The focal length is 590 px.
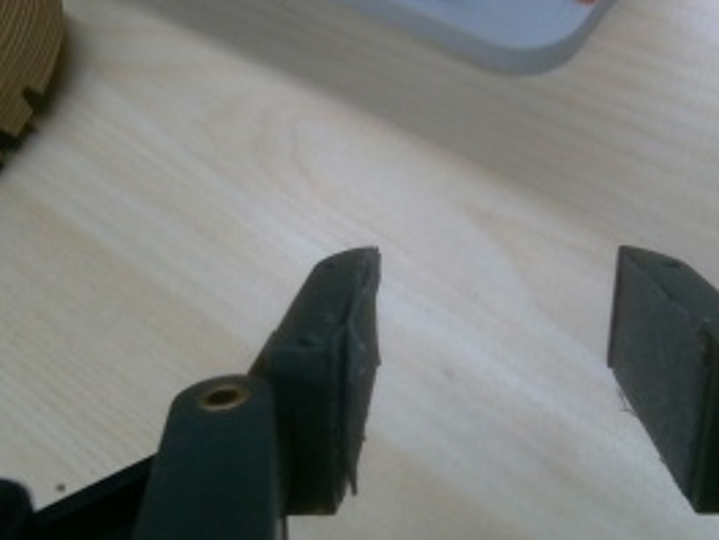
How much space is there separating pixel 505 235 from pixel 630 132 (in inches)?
2.17

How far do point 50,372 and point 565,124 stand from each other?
0.174 m

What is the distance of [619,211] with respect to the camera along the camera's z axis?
17.0 centimetres

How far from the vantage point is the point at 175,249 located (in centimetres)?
19.6

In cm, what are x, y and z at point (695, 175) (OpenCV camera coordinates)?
(10.3, -2.9, 16.9)

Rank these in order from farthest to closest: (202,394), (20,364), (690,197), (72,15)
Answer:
(72,15), (20,364), (690,197), (202,394)

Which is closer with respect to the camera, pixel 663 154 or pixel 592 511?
pixel 592 511

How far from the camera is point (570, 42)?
0.188 meters

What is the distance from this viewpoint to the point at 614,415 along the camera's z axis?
14.7 centimetres

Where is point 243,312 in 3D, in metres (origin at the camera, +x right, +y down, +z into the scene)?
(-0.033, 0.012, 0.182)

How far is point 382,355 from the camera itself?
0.167 meters

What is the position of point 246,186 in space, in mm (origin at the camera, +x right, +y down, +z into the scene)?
(-36, -27, 200)

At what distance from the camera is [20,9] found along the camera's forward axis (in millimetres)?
210

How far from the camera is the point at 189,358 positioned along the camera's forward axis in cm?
17.9

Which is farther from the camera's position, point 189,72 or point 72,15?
point 72,15

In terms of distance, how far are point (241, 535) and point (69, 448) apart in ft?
0.476

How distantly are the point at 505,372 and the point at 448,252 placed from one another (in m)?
0.040

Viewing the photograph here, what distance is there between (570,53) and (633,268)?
0.133 metres

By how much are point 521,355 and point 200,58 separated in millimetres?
162

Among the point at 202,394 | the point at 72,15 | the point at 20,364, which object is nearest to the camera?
the point at 202,394

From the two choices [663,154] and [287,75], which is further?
[287,75]

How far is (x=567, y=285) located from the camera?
16.4 cm

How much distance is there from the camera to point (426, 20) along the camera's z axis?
0.666 feet
